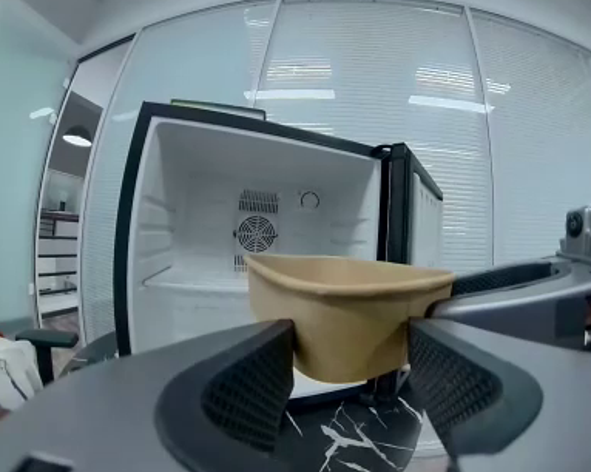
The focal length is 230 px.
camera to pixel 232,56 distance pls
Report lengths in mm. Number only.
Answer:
1041
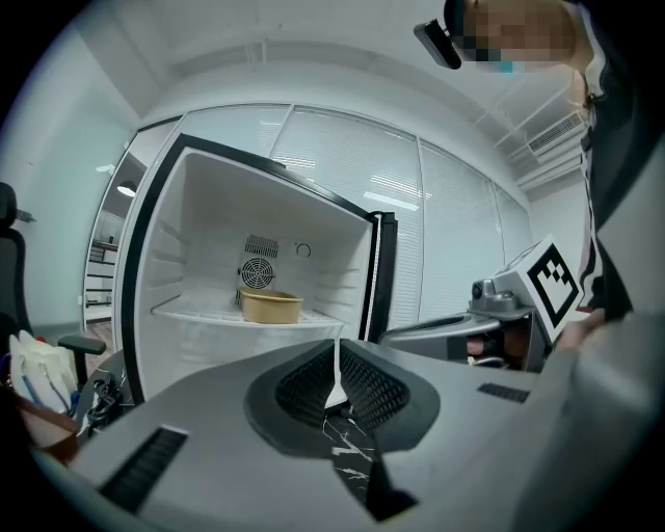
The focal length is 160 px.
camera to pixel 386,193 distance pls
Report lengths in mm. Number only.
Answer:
962
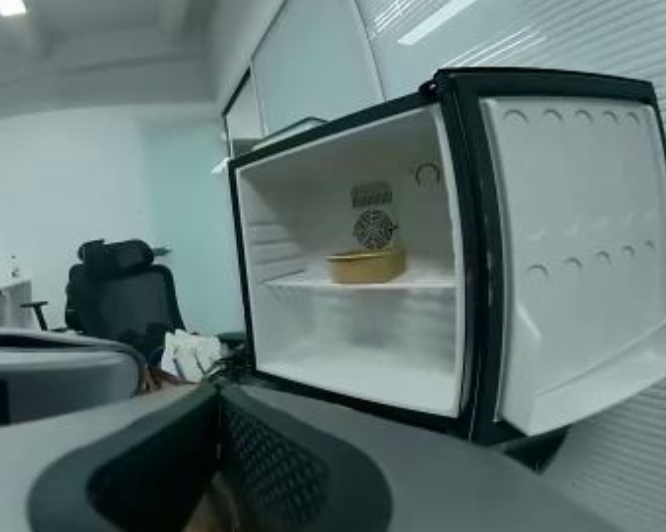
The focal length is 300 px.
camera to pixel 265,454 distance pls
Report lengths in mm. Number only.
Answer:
78
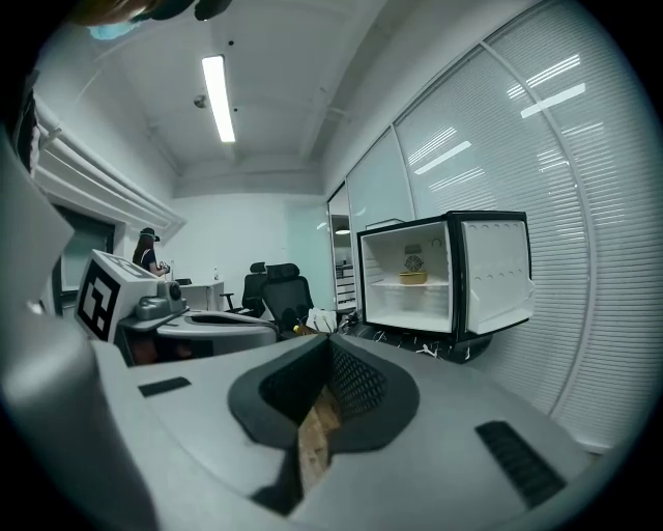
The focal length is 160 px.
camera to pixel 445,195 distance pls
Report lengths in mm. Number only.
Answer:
903
